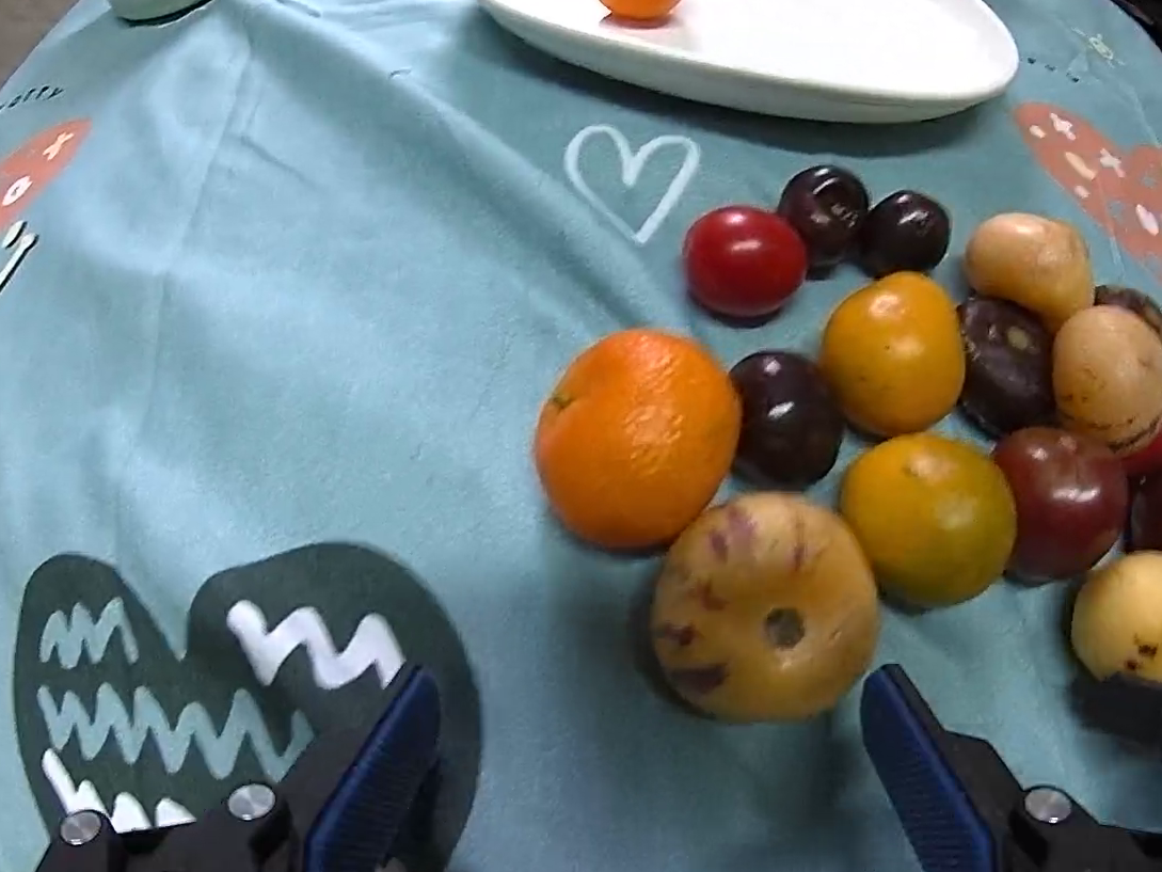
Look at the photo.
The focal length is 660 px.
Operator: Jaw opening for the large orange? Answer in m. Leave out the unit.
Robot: 0.038
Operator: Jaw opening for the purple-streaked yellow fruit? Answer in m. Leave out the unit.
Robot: 0.044
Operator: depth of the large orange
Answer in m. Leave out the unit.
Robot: 0.118
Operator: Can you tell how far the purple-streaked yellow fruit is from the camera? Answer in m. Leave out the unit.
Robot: 0.114
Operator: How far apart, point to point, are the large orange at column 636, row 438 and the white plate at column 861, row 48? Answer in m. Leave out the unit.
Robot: 0.243
